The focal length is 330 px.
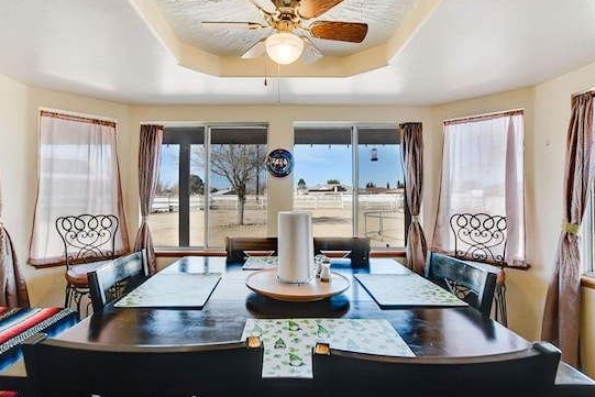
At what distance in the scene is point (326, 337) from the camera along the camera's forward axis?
112cm

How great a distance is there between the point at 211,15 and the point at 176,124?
1.89m

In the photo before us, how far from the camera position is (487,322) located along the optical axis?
1.27 meters

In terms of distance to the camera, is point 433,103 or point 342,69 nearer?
point 342,69

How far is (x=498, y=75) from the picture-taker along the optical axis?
2.66m

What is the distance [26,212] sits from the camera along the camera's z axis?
2.88 m

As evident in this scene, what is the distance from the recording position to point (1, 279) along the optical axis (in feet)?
8.11

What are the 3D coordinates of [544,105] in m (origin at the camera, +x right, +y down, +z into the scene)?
(2.11, -0.80, 2.88)

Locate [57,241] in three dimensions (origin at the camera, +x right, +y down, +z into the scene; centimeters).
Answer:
(-234, 42, 308)

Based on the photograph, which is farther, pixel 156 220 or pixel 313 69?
pixel 156 220

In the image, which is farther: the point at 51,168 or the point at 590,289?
the point at 51,168

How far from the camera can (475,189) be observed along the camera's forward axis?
334 centimetres

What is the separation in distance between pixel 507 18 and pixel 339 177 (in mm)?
2250

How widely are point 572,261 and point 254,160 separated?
2.90 metres

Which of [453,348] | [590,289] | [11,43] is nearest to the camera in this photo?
[453,348]

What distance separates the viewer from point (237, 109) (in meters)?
3.50

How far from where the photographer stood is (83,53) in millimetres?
2096

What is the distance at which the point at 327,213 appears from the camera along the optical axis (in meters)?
3.84

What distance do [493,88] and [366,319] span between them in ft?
8.93

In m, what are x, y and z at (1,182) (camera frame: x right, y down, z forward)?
(-2.46, -0.14, 2.58)

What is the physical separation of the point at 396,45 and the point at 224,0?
116 cm

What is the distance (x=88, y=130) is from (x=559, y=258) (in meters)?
4.33

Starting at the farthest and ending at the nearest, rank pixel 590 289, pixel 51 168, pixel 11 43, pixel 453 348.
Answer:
1. pixel 51 168
2. pixel 590 289
3. pixel 11 43
4. pixel 453 348
